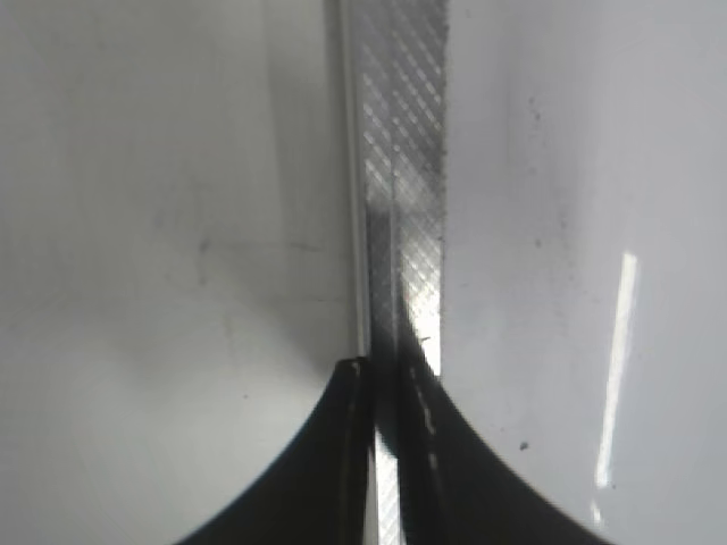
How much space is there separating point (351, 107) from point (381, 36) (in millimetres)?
12

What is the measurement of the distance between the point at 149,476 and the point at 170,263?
0.048m

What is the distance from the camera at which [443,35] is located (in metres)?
0.093

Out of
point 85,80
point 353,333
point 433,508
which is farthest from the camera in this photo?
point 353,333

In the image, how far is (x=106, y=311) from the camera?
0.104 metres

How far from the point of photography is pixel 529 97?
99 mm

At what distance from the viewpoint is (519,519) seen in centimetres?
6.6

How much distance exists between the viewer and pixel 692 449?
0.139 metres

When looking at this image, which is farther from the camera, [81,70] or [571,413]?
[571,413]

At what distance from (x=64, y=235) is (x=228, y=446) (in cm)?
5.4

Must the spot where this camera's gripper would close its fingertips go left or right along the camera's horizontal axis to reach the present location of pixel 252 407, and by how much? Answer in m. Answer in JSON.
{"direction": "left", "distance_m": 0.026}

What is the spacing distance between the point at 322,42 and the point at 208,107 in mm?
22

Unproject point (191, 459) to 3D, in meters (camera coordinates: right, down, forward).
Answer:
(-0.036, 0.043, 0.118)

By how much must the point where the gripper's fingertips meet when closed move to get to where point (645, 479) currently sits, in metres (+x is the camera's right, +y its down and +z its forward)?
(0.067, 0.021, 0.020)

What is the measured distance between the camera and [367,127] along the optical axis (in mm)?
97

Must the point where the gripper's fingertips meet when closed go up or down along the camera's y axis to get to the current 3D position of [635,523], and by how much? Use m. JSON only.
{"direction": "down", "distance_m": 0.034}

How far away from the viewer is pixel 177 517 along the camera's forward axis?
4.82 inches

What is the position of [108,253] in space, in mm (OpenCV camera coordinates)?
(-46, 0, 101)

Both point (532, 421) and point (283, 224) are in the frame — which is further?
point (532, 421)

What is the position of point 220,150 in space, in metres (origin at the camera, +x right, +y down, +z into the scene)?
(-0.025, -0.018, 0.097)

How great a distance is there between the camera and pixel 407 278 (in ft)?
0.347

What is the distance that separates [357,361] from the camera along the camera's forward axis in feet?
0.370

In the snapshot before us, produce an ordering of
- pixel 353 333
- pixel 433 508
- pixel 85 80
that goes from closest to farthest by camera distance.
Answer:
1. pixel 433 508
2. pixel 85 80
3. pixel 353 333

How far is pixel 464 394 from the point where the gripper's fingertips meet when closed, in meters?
0.019

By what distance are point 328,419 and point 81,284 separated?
51mm

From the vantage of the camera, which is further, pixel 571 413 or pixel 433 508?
pixel 571 413
